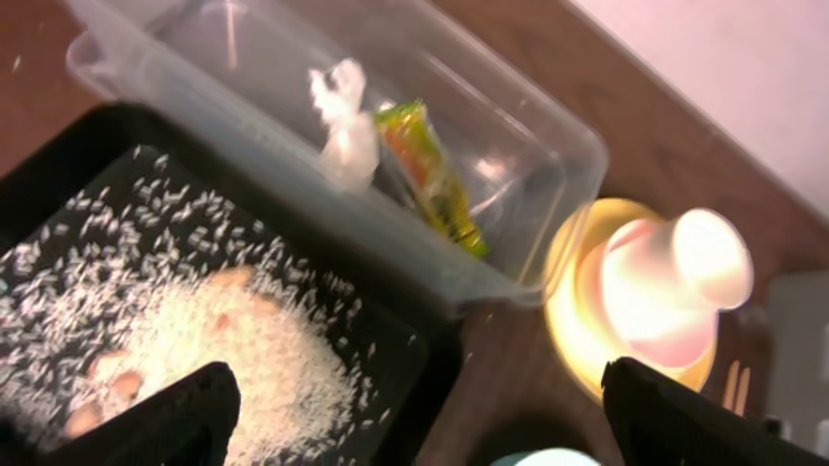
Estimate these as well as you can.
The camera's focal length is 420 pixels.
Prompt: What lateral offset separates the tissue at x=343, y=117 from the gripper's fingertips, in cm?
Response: left: 5.1

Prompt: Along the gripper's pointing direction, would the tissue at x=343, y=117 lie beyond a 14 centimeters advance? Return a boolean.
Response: True

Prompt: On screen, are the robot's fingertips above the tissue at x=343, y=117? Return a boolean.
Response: False

